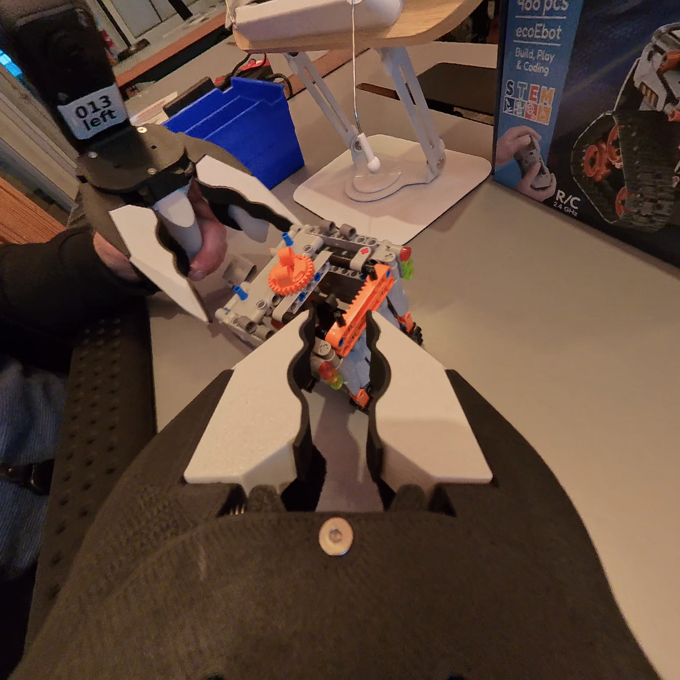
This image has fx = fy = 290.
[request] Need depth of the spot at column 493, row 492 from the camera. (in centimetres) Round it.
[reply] About 6 cm.
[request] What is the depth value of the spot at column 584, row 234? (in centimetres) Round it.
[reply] About 24 cm.
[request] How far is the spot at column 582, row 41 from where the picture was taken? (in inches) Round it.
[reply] About 7 in.
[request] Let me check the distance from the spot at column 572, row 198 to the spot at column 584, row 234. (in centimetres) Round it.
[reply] About 3 cm.
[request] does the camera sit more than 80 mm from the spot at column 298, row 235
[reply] Yep.
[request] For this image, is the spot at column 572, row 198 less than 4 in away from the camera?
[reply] Nope.
